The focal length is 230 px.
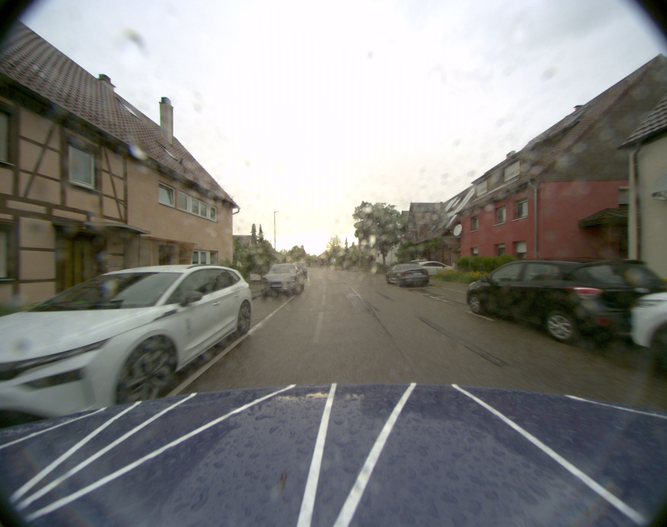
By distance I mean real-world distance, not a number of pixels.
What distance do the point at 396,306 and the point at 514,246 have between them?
9893mm

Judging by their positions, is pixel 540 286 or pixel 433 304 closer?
pixel 540 286

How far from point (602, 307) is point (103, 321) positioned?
696cm

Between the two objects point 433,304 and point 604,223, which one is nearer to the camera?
point 433,304

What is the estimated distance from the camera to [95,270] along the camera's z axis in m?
7.59

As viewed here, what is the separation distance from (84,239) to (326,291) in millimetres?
10379

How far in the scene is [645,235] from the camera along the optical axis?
7687mm

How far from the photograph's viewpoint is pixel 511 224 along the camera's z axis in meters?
14.0

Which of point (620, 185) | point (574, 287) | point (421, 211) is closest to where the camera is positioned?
point (574, 287)

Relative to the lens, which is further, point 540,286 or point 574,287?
point 540,286

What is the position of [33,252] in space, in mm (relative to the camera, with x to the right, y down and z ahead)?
(-7775, -363, 6039)

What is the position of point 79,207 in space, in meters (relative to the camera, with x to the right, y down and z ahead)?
(-7.72, -1.78, 7.08)

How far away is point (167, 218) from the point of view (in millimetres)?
10546

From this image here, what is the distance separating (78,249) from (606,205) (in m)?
22.0

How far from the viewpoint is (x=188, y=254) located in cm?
1121

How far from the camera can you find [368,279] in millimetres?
22476

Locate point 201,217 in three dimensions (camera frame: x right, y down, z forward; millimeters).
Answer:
(-7495, -2728, 13199)

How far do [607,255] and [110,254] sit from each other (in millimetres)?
21509

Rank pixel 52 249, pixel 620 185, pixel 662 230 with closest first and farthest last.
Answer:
1. pixel 52 249
2. pixel 662 230
3. pixel 620 185

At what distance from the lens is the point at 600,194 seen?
38.2 ft

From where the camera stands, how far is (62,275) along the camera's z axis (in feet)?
22.2

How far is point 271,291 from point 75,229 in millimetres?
6935

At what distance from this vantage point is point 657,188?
7224mm
